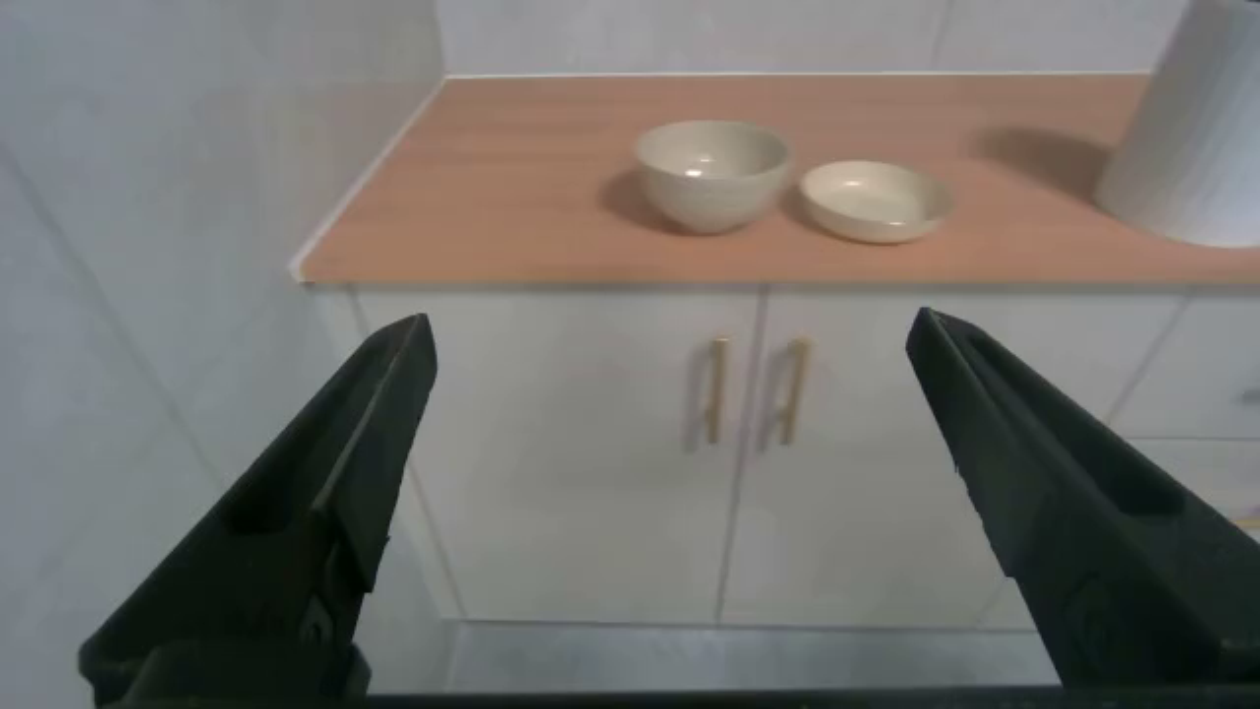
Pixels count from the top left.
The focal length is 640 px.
The estimated width of the bowl located at 711,190 is 12.4 cm.
From the lens, the bowl located at 711,190 is about 54.0 cm away.
